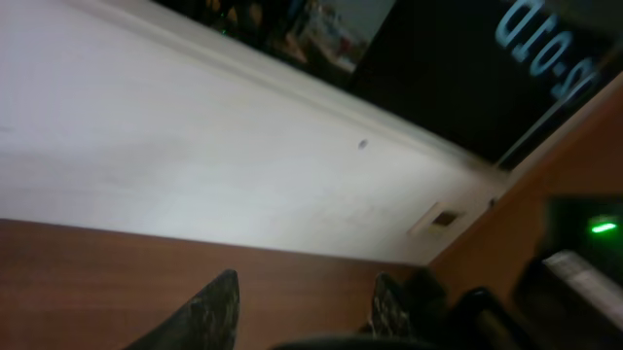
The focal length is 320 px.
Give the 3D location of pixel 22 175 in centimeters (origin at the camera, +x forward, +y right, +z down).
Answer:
(45.1, -41.7, 0.0)

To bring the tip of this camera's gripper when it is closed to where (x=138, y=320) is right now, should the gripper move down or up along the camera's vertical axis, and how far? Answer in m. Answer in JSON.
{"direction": "down", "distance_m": 0.189}

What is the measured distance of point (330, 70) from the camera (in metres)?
0.554

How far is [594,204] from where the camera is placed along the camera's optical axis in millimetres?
173

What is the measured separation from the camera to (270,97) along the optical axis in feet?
1.599

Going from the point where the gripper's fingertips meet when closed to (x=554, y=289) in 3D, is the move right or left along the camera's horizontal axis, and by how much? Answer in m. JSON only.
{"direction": "right", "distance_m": 0.090}

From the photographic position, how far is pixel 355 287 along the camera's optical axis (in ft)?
2.650

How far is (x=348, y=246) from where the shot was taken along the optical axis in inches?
33.30

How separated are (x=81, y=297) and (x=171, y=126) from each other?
28.6 cm

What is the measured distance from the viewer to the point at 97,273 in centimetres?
50.0

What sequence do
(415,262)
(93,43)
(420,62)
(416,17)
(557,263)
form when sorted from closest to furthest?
(557,263) → (93,43) → (416,17) → (420,62) → (415,262)

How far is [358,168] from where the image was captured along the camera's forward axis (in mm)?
655

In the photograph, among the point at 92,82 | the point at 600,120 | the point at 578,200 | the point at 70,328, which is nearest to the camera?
the point at 578,200

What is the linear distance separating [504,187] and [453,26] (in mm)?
542

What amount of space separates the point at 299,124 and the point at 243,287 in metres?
0.342

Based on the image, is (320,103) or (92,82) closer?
(92,82)

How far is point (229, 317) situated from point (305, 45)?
494 millimetres

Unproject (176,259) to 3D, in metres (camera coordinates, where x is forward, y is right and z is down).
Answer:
(0.597, -0.257, 0.159)

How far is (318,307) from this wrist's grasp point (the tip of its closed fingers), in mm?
650

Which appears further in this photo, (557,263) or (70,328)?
(70,328)

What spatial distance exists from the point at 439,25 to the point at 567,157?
56.1 cm

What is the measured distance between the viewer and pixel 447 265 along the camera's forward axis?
1.033 m

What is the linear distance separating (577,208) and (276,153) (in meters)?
0.446

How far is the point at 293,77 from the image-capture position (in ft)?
1.661

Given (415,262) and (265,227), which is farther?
(415,262)

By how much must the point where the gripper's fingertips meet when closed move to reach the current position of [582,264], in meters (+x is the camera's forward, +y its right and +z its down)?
(0.012, 0.094, -0.003)

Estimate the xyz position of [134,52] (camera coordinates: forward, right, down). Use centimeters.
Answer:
(39.0, -22.1, -15.4)
